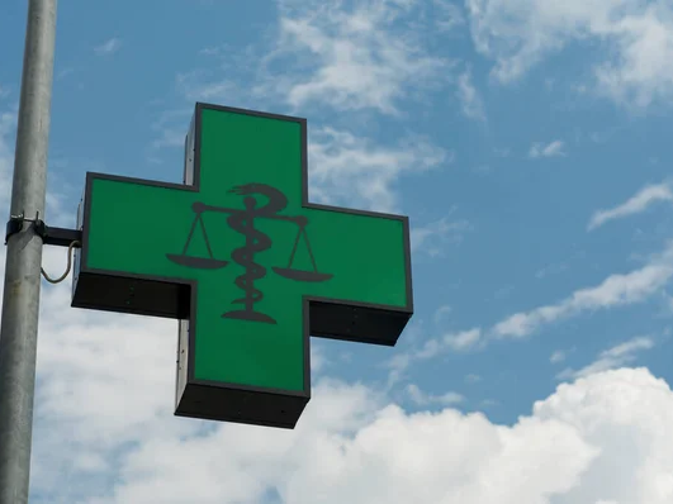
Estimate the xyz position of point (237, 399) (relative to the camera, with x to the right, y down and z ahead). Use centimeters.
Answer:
(-66, 99, 886)

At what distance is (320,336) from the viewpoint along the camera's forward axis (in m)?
9.60

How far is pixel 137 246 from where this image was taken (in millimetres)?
9105

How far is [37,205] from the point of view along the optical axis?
25.8 feet

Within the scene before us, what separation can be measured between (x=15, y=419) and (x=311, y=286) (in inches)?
111

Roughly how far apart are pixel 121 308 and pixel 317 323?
141cm

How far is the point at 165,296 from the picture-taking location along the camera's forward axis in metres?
9.11

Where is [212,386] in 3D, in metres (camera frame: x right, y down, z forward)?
(-0.82, 0.89, 8.69)

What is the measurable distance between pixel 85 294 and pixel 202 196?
3.59ft

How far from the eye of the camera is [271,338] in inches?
354

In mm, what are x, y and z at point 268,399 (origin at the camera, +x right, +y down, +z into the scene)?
(-457, 986, 8827)

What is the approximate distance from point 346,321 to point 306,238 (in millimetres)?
662

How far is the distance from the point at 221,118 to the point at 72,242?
6.42ft

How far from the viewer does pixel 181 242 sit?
920cm

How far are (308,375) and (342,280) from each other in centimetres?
90

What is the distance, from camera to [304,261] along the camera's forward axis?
30.9 feet

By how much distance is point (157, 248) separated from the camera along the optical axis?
30.0 feet

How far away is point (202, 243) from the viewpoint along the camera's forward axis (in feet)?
30.2
